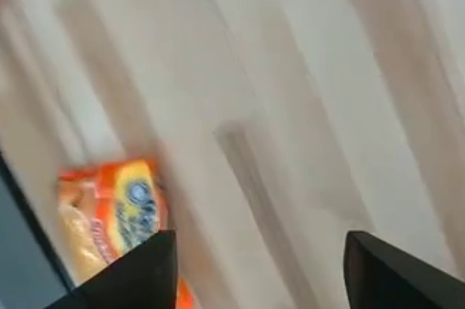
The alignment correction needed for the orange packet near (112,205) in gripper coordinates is 10.2 centimeters to the left and 10.4 centimeters down.
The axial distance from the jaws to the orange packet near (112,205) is 25.3 centimeters.
